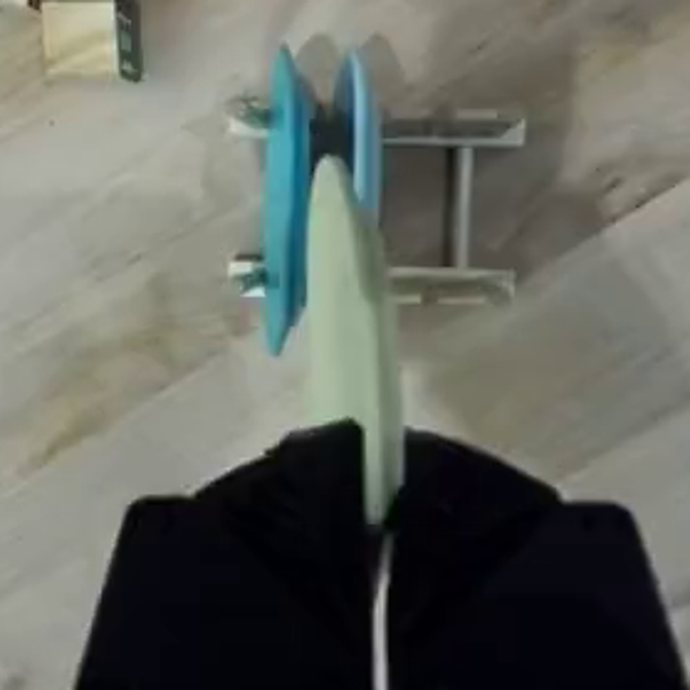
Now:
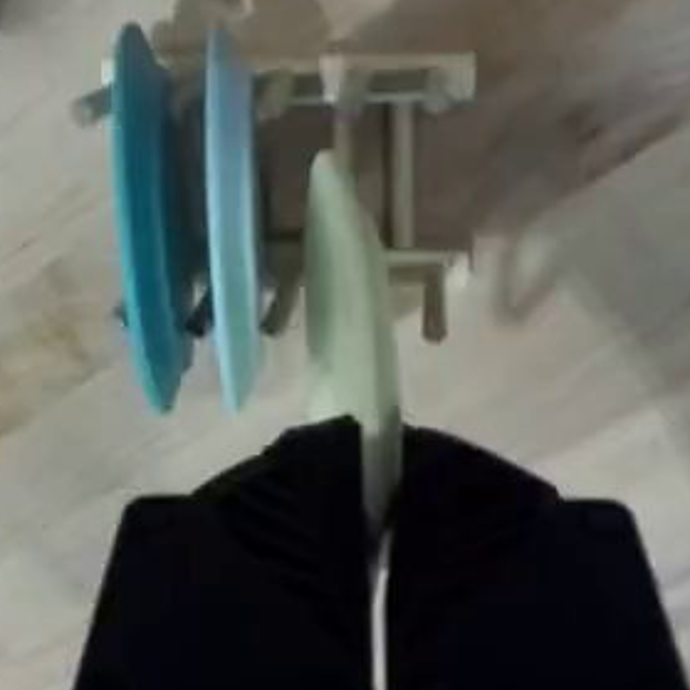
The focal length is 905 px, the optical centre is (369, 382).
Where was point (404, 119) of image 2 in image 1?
[465, 160]
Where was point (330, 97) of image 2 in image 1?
[410, 139]
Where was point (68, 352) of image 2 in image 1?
[156, 358]
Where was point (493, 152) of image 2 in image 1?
[533, 196]
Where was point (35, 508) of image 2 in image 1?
[101, 512]
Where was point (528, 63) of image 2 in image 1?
[562, 127]
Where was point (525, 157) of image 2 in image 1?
[559, 202]
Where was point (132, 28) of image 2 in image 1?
[284, 49]
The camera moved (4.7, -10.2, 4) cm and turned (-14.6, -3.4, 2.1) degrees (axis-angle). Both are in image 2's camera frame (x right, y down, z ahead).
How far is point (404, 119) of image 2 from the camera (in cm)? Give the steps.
In image 1: (465, 160)
Lens distortion: small
Corrected for the turn = (465, 160) rotated by (14.6, 3.4, -2.1) degrees = (519, -115)
Shift in y = -115 - 119 = -234 px
Pixels from centre = -115 - 382 = -497 px
Depth = (focal length · move down - pixels from centre · move ahead) / shift = (905 · (-10.2) - (-497) · 4) / (-234) = (-9231 - (-1988)) / (-234) = -7243 / (-234) = 31.0 cm
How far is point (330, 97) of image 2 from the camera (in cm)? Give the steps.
In image 1: (410, 139)
Lens distortion: small
Corrected for the turn = (410, 139) rotated by (14.6, 3.4, -2.1) degrees = (457, -137)
Shift in y = -137 - 97 = -234 px
Pixels from centre = -137 - 382 = -519 px
Depth = (focal length · move down - pixels from centre · move ahead) / shift = (905 · (-10.2) - (-519) · 4) / (-234) = (-9231 - (-2076)) / (-234) = -7155 / (-234) = 30.6 cm
